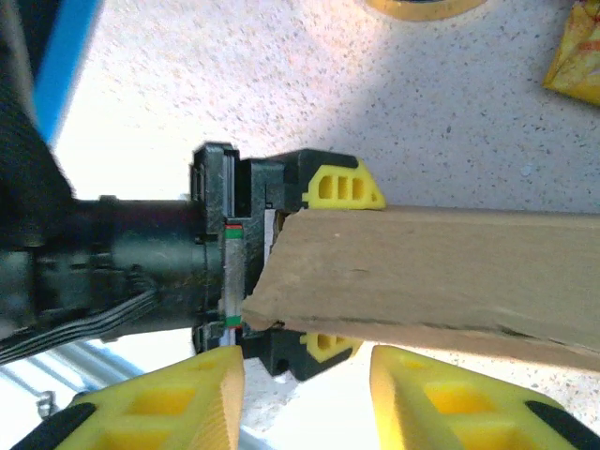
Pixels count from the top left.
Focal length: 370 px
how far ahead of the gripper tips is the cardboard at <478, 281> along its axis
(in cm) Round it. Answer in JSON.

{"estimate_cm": 2}

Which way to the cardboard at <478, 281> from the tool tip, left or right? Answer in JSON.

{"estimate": "right"}

